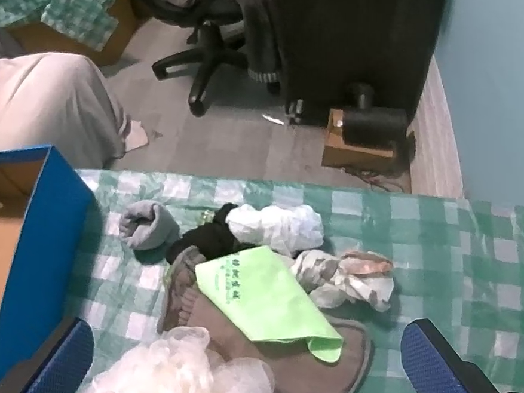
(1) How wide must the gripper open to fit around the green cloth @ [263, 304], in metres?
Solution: 0.067
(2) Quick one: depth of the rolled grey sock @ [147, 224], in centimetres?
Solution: 38.7
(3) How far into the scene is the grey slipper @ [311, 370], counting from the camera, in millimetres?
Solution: 302
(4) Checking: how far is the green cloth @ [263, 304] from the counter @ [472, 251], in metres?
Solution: 0.241
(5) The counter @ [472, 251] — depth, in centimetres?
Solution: 35.1
